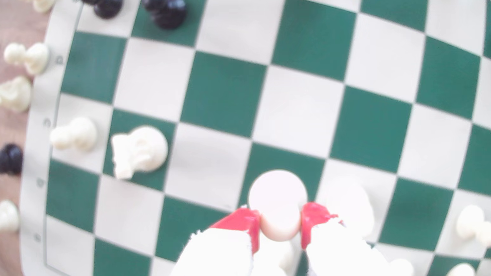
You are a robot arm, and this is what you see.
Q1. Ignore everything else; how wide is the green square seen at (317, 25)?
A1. 4 cm

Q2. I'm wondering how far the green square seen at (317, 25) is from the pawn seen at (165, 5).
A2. 7 cm

